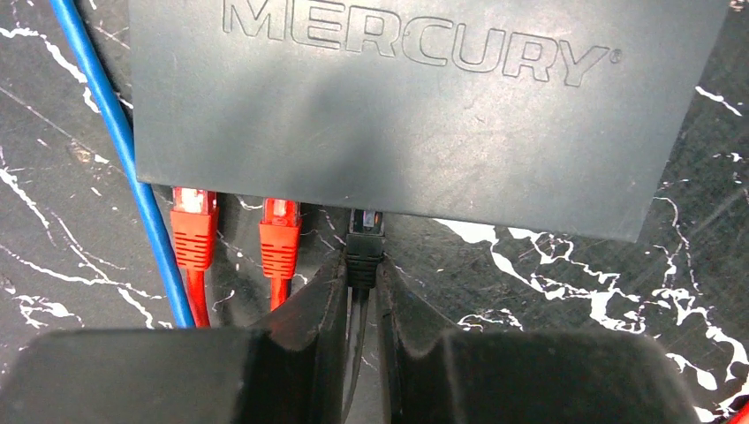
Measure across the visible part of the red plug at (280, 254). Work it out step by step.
Actual size ≈ 1.2 cm
Opposite edges: (261, 254), (297, 254)
Size in the image = 297 - 261 = 36 px
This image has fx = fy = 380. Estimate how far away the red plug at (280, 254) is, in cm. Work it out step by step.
Distance = focal length × actual size / size in the image = 380 × 1.2 / 36 = 12.7 cm
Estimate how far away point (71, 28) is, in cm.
11.8
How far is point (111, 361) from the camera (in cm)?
3.2
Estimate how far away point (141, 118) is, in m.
0.104
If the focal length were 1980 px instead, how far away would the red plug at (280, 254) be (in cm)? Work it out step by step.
Distance = focal length × actual size / size in the image = 1980 × 1.2 / 36 = 66.0 cm
